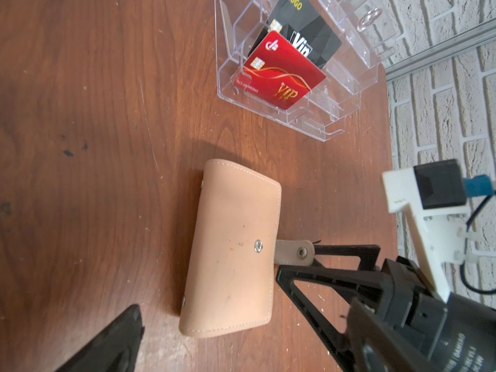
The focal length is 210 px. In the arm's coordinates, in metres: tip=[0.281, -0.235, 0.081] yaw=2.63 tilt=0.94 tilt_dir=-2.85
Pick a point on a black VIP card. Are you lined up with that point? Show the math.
Black VIP card: at (311, 35)
Going straight down, the gripper lands at: (182, 283)
Offset right in the image ≈ 0.078 m
Offset up in the image ≈ 0.186 m
Image right, in the arm's axes = (cos(yaw), sin(yaw)) = (cos(2.63), sin(2.63)) = (-0.872, 0.490)
Image up, in the arm's axes = (-sin(yaw), cos(yaw)) = (-0.490, -0.872)
Move = offset right * image right + offset up * image up = 0.078 * (-0.872, 0.490) + 0.186 * (-0.490, -0.872) = (-0.159, -0.124) m
New position = tip + move = (0.281, -0.235) + (-0.159, -0.124) = (0.122, -0.359) m
Distance to move = sqrt((-0.159)^2 + (-0.124)^2) = 0.202 m
Lined up (within 0.02 m)? 0.202 >= 0.02, so no
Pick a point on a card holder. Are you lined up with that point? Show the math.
Card holder: at (233, 247)
Going straight down, the gripper lands at: (182, 283)
Offset right in the image ≈ 0.032 m
Offset up in the image ≈ 0.020 m
Image right, in the arm's axes = (cos(yaw), sin(yaw)) = (cos(2.63), sin(2.63)) = (-0.872, 0.490)
Image up, in the arm's axes = (-sin(yaw), cos(yaw)) = (-0.490, -0.872)
Move = offset right * image right + offset up * image up = 0.032 * (-0.872, 0.490) + 0.020 * (-0.490, -0.872) = (-0.038, -0.002) m
New position = tip + move = (0.281, -0.235) + (-0.038, -0.002) = (0.243, -0.237) m
Distance to move = sqrt((-0.038)^2 + (-0.002)^2) = 0.038 m
Lined up (within 0.02 m)? 0.038 >= 0.02, so no
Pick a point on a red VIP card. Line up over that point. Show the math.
Red VIP card: at (281, 77)
Going straight down, the gripper lands at: (182, 283)
Offset right in the image ≈ 0.076 m
Offset up in the image ≈ 0.163 m
Image right, in the arm's axes = (cos(yaw), sin(yaw)) = (cos(2.63), sin(2.63)) = (-0.872, 0.490)
Image up, in the arm's axes = (-sin(yaw), cos(yaw)) = (-0.490, -0.872)
Move = offset right * image right + offset up * image up = 0.076 * (-0.872, 0.490) + 0.163 * (-0.490, -0.872) = (-0.146, -0.105) m
New position = tip + move = (0.281, -0.235) + (-0.146, -0.105) = (0.135, -0.340) m
Distance to move = sqrt((-0.146)^2 + (-0.105)^2) = 0.180 m
Lined up before the move (within 0.02 m)? 0.180 >= 0.02, so no
